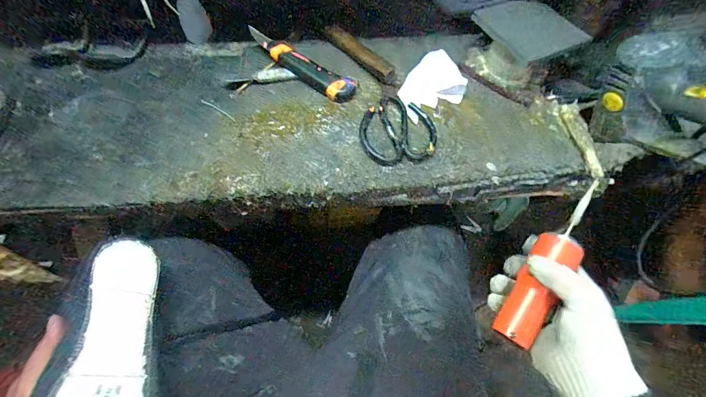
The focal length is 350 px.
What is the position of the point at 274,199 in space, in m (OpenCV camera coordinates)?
(-0.102, 0.001, 0.460)

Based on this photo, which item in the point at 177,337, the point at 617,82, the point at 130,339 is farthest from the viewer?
the point at 617,82

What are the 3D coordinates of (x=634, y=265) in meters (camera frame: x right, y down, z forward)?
(0.625, 0.148, 0.788)

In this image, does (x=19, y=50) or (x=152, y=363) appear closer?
(x=152, y=363)

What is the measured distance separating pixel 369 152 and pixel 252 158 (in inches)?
6.04

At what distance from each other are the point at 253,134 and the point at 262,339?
272 mm

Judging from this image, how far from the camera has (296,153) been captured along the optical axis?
0.467 meters

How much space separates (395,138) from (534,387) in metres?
0.340

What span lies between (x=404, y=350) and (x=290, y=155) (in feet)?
0.924

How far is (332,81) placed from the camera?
49.4 cm

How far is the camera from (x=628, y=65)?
44.1cm

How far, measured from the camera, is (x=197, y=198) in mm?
450

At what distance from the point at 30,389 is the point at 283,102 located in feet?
1.348

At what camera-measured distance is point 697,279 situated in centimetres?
69.0

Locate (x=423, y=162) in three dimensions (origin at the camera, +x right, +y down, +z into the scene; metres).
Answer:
(0.093, -0.047, 0.465)

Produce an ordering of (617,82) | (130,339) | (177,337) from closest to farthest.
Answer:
1. (130,339)
2. (177,337)
3. (617,82)

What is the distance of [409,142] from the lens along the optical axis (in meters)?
0.479

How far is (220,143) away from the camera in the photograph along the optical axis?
1.565 ft

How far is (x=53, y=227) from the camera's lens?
1.865 ft

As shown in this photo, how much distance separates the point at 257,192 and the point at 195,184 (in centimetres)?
8.2

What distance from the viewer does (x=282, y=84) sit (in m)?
0.519

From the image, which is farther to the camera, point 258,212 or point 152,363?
point 258,212

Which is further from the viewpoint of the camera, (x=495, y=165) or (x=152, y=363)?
(x=495, y=165)
